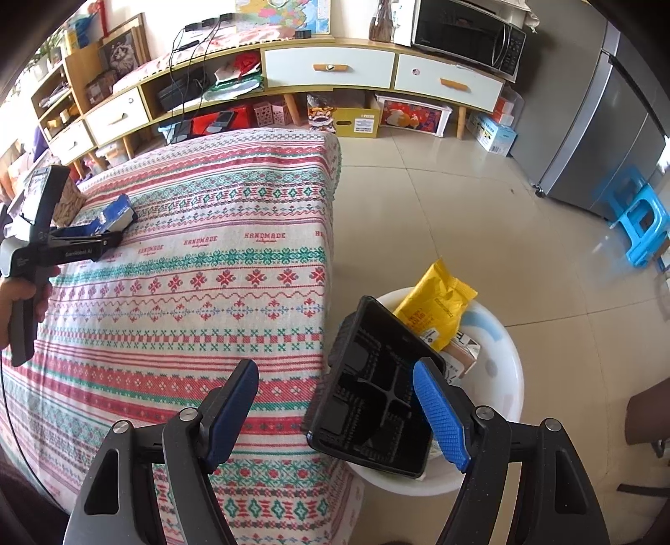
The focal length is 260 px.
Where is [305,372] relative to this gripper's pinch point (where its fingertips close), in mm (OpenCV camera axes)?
(-25, 21, 57)

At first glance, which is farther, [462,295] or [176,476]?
[462,295]

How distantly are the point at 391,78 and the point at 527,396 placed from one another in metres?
1.117

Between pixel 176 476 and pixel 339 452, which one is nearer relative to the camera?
pixel 176 476

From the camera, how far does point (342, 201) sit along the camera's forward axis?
70.5 cm

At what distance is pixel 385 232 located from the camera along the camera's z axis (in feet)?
2.152

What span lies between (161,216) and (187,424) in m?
0.288

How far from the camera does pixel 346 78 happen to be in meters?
0.703

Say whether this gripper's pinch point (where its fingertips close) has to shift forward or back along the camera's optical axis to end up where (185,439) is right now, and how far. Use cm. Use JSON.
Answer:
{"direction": "back", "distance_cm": 7.2}

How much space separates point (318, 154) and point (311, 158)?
1.5 cm

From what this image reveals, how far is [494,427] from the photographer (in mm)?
62

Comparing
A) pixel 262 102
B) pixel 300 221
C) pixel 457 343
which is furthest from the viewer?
pixel 262 102

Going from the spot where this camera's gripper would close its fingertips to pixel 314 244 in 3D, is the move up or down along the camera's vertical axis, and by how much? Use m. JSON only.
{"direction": "up", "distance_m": 0.085}

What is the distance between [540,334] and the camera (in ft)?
1.757

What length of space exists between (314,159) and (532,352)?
659 millimetres

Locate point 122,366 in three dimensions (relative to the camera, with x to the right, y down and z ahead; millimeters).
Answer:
(-199, 66, 171)

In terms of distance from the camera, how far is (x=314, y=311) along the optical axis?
20.9cm

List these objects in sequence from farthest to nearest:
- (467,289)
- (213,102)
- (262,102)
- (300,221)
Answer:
(262,102)
(213,102)
(300,221)
(467,289)

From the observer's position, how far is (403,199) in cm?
72.1

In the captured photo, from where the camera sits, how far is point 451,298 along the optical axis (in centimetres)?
21.1

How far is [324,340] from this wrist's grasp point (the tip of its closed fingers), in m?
0.074

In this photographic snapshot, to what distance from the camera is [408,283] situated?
23.21 inches

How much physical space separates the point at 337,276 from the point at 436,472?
0.466 m

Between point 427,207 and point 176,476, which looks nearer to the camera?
point 176,476

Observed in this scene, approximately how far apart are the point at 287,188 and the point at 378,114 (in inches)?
31.03

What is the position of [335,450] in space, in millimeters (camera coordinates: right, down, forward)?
(-1, 92, 133)

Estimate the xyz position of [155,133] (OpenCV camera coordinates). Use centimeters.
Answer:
(-97.6, -87.2, 92.4)
